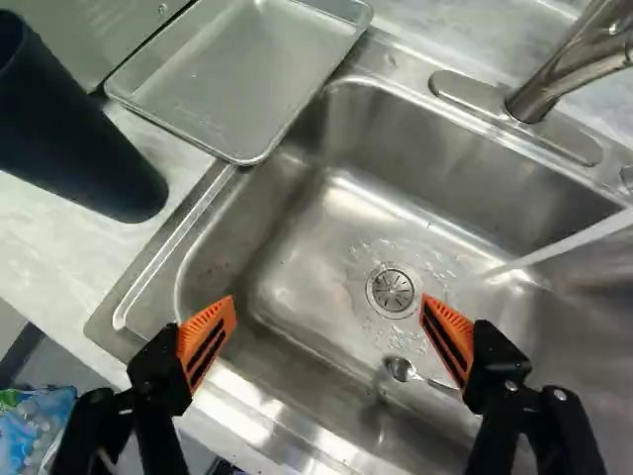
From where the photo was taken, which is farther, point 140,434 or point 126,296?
point 126,296

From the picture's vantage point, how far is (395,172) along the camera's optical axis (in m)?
0.453

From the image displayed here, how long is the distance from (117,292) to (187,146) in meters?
0.188

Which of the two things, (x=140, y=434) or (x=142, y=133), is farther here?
(x=142, y=133)

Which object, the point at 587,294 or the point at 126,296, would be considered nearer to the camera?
the point at 126,296

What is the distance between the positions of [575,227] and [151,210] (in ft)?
1.954

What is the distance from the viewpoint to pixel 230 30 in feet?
1.169

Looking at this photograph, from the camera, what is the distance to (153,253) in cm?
26.2

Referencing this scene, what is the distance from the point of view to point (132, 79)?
30.3cm

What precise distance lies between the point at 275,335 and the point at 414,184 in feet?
1.274

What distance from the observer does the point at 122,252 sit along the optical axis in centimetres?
26.2

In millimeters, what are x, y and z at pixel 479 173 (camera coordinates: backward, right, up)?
(-376, 244, 119)

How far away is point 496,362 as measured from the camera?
0.110 m

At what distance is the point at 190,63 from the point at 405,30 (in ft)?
1.084

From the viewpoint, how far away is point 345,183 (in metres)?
0.503

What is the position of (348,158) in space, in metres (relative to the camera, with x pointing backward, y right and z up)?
(-0.469, 0.045, 0.177)

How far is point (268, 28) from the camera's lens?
0.362 meters

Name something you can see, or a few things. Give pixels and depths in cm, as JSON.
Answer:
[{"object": "shallow metal tray", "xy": [241, 73], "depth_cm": 33.2}, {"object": "spoon", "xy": [400, 370], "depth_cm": 44.5}]
